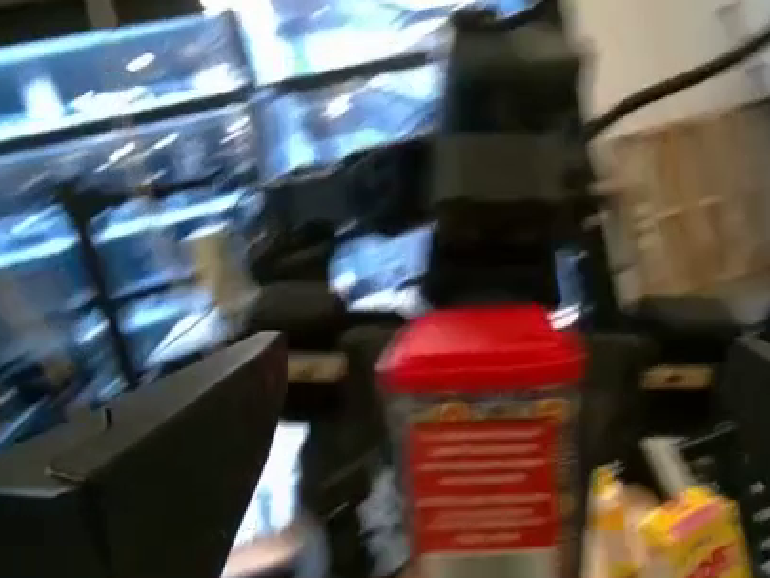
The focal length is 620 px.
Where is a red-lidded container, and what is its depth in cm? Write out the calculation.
Pixel: (481, 371)
Opposite edges: (397, 448), (576, 448)
Apparent size = 576 − 397 = 179 px
Physical size ≈ 4.2 cm
Depth = focal length × physical size ÷ apparent size = 620 × 4.2 ÷ 179 = 14.5 cm
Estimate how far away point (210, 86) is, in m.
2.945
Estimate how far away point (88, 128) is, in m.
2.843
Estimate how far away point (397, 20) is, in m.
3.184
